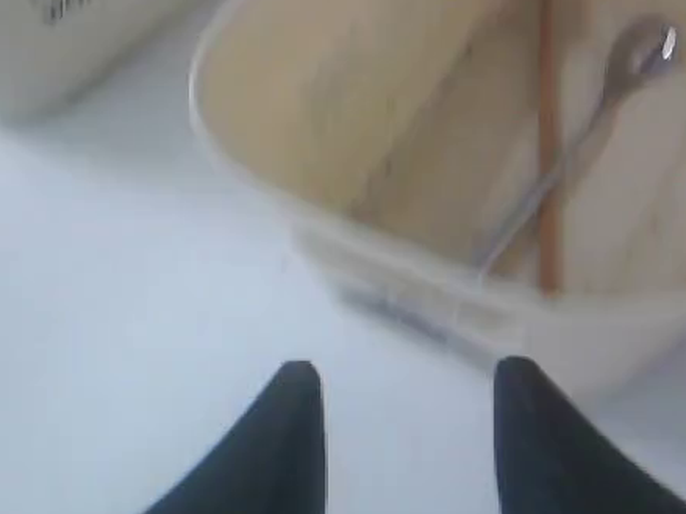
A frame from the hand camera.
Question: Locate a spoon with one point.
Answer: (599, 108)

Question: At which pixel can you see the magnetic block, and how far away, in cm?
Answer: No magnetic block visible.

